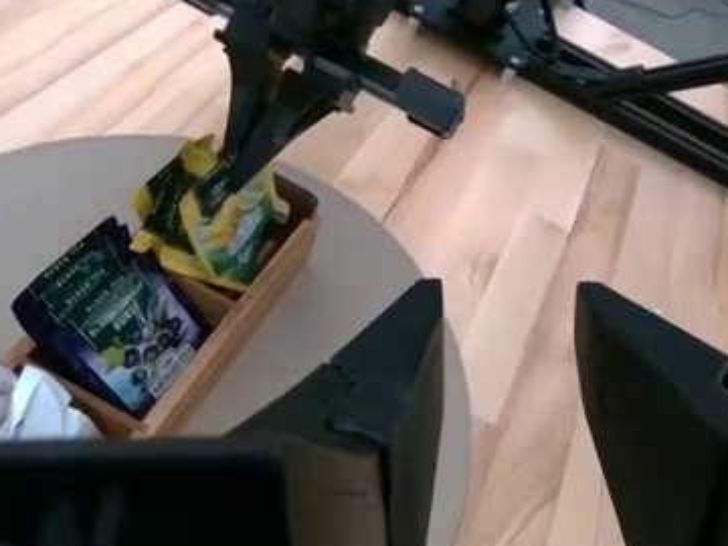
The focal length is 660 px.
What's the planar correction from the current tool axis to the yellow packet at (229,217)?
left: 141 mm / down: 83 mm
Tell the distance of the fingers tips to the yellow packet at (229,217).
roughly 305 mm
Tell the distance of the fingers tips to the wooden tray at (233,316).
roughly 279 mm
